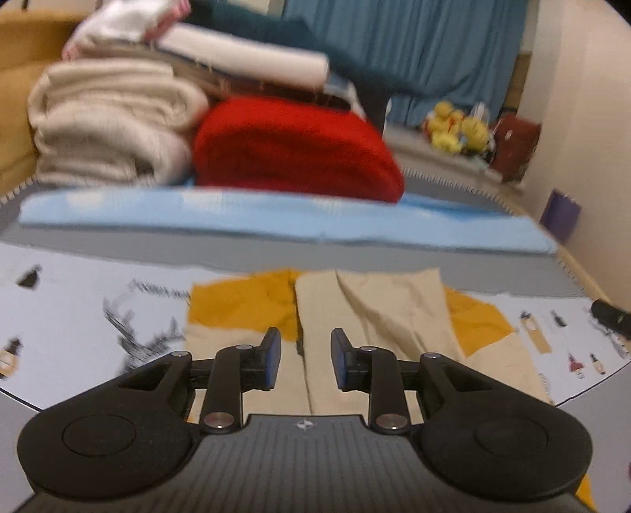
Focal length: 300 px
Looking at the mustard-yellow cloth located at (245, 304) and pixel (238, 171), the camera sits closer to the mustard-yellow cloth located at (245, 304).
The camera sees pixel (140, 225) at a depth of 53.4 cm.
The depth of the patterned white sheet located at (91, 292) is 37.7 cm.
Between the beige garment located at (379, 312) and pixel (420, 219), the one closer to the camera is the beige garment located at (379, 312).
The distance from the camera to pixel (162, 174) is 59.8 cm.
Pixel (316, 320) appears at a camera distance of 38.4 cm.
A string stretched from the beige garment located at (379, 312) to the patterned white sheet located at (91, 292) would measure 44.9 cm.
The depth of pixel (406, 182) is 106.9 cm.
